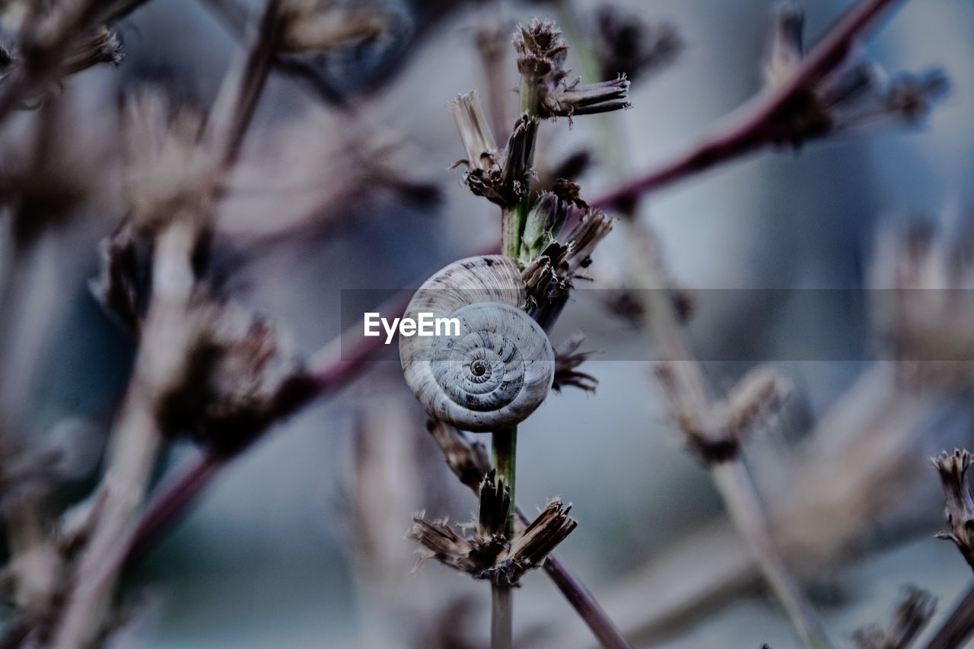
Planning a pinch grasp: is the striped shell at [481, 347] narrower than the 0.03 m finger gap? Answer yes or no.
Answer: yes
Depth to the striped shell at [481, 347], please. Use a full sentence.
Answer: The z-distance from the camera to the striped shell at [481, 347] is 0.08 m.
